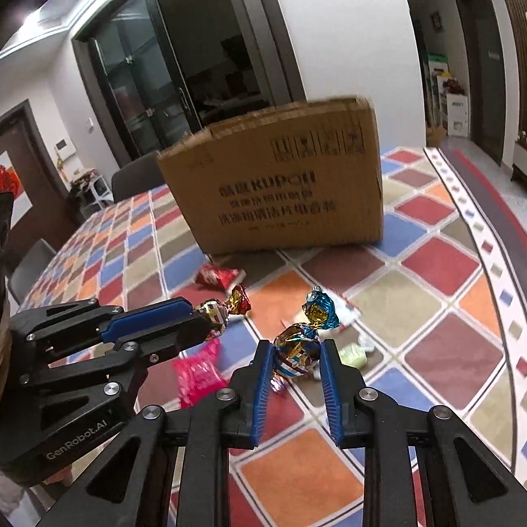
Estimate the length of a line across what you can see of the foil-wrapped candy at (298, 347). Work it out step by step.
Actual size ≈ 4.7 cm
Edges: (279, 374), (333, 302)
Apparent size = √((333 − 279)² + (374 − 302)²) = 90 px
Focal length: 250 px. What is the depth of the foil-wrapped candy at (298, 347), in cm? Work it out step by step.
Distance from the camera = focal length × actual size / apparent size = 250 × 4.7 / 90 = 13.1 cm
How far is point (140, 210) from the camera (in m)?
0.594
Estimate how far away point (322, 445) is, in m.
0.147
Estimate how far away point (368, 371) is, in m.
0.178
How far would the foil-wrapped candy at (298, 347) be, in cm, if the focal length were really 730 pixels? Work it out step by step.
Distance from the camera = focal length × actual size / apparent size = 730 × 4.7 / 90 = 38.1 cm
